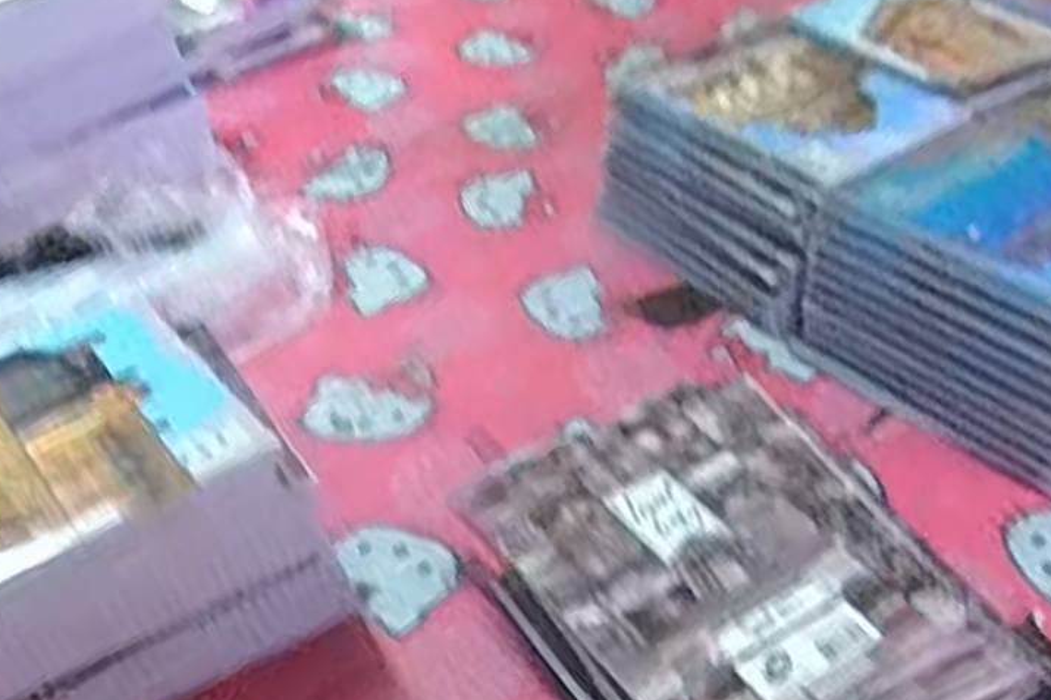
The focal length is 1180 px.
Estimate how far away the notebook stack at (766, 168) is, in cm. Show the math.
Opposite edges: (849, 49), (668, 266)
True span ≈ 19.9 cm
Span in pixels = √((849 − 668)² + (266 − 49)²) = 283 px
Depth = focal length × true span / span in pixels = 1180 × 19.9 / 283 = 83.0 cm
